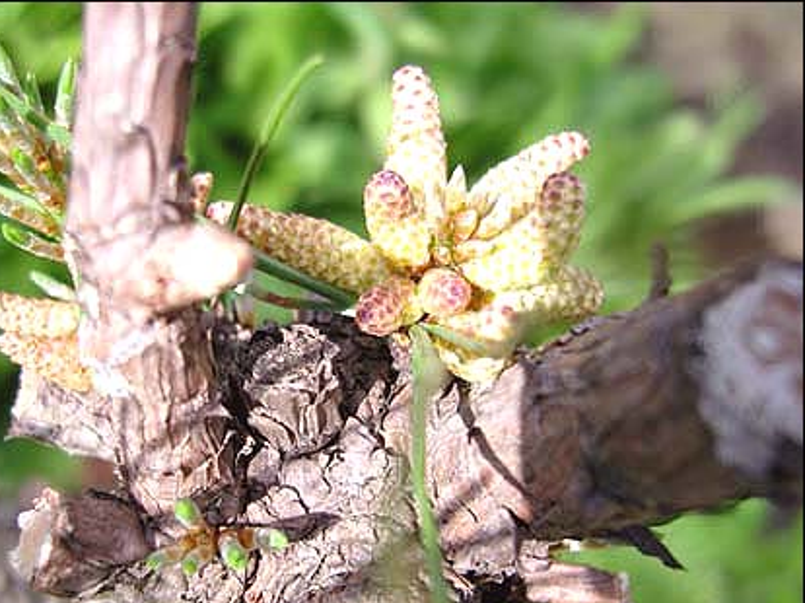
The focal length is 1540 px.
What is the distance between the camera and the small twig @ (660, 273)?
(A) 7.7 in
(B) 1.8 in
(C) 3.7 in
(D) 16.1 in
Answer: (A)
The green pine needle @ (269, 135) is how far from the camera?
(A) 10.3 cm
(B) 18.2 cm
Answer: (B)
